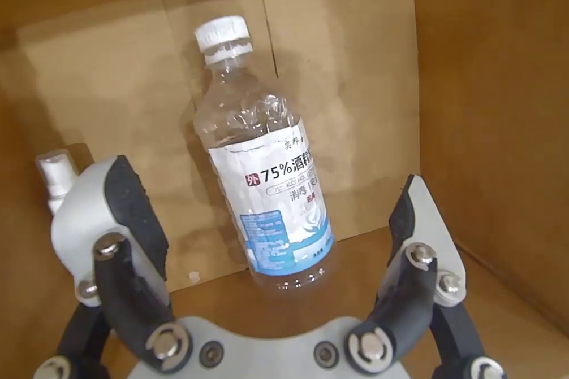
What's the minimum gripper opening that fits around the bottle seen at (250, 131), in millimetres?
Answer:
Maybe 60 mm.
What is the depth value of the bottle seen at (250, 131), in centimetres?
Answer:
It's roughly 15.4 cm from the lens.
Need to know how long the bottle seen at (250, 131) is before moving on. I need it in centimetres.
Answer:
It's about 17.8 cm long.
